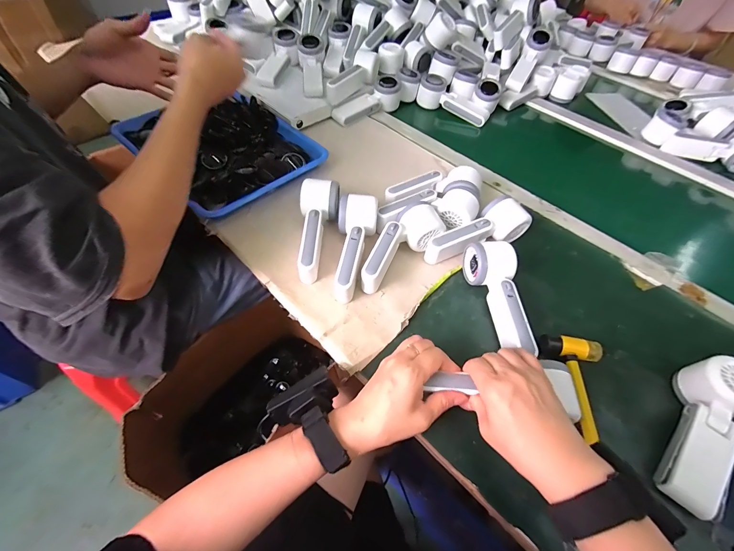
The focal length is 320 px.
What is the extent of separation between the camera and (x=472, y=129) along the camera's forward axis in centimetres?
73.6

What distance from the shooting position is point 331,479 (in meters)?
0.450

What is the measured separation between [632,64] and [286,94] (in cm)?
98.2

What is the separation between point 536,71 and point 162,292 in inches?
37.25

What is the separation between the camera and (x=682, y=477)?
0.311 meters

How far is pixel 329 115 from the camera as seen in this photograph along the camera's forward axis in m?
0.679

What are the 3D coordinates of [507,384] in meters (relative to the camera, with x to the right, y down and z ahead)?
(0.119, 0.092, 0.274)

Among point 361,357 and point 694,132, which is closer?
point 361,357

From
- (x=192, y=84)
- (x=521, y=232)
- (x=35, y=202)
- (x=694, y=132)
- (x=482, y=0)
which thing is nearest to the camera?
(x=35, y=202)

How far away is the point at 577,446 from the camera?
0.246 metres

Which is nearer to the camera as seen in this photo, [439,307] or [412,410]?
[412,410]

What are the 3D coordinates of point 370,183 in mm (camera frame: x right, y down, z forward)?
(7, -177, 626)

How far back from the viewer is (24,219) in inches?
10.20

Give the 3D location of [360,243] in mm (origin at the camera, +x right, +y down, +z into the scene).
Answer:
(-9, -43, 435)

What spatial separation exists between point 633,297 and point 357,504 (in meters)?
0.492

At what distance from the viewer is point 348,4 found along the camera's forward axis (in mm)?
783

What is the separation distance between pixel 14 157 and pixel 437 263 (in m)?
0.451

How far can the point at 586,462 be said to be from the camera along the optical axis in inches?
9.38

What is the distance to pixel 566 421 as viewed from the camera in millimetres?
262

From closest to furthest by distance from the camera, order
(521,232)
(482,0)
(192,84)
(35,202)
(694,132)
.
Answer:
(35,202) < (192,84) < (521,232) < (694,132) < (482,0)

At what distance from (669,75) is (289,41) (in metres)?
1.054

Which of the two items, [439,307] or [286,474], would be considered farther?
[439,307]

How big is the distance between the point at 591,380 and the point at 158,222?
0.530 m
